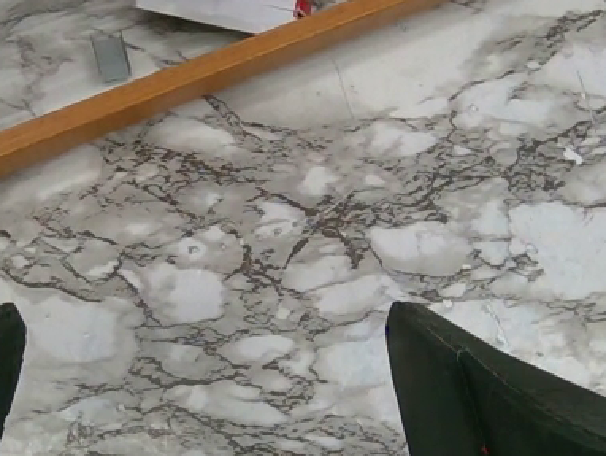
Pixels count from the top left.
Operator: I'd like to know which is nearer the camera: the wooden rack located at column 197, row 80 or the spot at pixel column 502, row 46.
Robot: wooden rack located at column 197, row 80
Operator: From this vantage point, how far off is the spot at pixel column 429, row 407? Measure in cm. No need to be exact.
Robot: 12
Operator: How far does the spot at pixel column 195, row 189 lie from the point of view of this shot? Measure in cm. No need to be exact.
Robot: 24
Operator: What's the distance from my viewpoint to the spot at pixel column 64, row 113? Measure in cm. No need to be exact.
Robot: 22
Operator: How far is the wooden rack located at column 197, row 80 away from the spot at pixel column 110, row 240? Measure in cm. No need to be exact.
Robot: 7
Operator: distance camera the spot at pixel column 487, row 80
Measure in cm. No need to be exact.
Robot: 29
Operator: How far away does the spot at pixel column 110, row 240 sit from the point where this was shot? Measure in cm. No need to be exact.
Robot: 23
